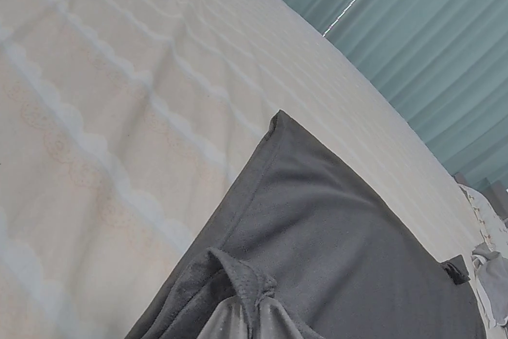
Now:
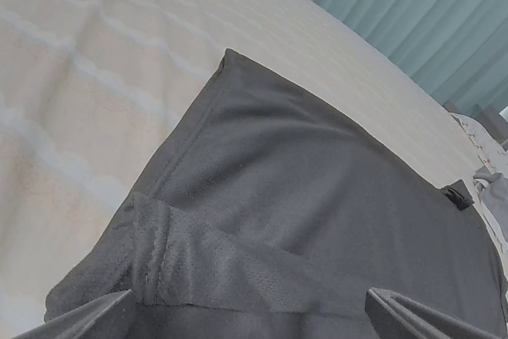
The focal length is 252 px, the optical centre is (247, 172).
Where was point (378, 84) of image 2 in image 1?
[398, 153]
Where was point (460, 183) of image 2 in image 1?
[459, 258]
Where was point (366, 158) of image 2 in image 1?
[382, 229]
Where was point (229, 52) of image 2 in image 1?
[281, 114]
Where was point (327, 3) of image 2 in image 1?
[359, 61]
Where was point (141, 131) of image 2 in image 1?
[206, 182]
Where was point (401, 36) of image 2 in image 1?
[424, 103]
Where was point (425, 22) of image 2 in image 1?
[449, 93]
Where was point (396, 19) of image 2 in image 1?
[422, 86]
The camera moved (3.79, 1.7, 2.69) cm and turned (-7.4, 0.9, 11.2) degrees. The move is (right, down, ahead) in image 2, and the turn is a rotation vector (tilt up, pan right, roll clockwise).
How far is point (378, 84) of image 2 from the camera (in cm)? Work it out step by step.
Match in image 1: (398, 153)
Lens distortion: too large to triangulate
Estimated depth ~ 58.8 cm
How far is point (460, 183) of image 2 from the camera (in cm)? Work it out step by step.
Match in image 1: (459, 258)
Lens distortion: too large to triangulate
Estimated depth ~ 44.4 cm
